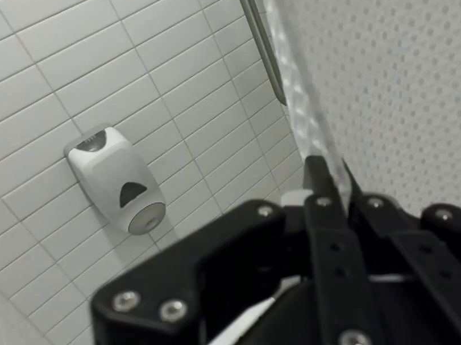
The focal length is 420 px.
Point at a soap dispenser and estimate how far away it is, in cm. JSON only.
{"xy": [116, 181], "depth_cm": 103.4}
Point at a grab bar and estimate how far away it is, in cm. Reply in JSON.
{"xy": [258, 28], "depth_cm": 120.2}
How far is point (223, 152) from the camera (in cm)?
136.3
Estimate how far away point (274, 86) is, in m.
1.315
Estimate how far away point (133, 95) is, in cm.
112.2
